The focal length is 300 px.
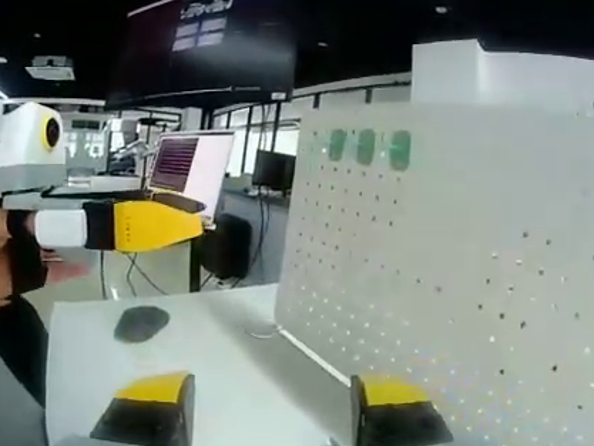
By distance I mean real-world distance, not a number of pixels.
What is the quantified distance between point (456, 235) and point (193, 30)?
2.438 feet

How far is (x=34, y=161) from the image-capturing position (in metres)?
0.140

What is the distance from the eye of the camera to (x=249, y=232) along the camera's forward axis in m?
2.675

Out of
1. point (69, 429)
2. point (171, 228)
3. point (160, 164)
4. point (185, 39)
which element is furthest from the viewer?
point (160, 164)

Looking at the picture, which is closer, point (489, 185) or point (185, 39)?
point (489, 185)

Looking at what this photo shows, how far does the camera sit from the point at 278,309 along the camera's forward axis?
508 mm

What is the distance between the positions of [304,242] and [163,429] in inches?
15.67

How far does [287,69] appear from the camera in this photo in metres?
0.571

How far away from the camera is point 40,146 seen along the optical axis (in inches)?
5.69

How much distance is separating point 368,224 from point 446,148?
0.439 feet

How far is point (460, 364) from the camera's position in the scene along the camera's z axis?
0.838 feet

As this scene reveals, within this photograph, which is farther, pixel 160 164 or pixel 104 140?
pixel 104 140

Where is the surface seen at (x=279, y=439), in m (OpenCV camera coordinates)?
(-0.013, 0.232, 0.263)

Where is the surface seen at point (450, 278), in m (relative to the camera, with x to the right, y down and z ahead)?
(0.158, 0.055, 0.276)

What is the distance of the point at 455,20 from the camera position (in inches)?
77.47

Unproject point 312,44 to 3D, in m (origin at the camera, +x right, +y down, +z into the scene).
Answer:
(0.233, -2.136, 3.169)

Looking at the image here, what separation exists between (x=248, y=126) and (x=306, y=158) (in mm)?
5107

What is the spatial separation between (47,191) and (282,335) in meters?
0.423

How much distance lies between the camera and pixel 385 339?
0.335 meters

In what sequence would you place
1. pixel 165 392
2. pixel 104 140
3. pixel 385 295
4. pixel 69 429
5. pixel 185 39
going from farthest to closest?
pixel 104 140, pixel 185 39, pixel 385 295, pixel 69 429, pixel 165 392

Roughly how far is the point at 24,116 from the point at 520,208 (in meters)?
0.395

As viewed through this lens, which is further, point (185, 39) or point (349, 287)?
point (185, 39)

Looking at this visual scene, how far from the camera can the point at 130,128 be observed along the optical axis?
4.704 metres
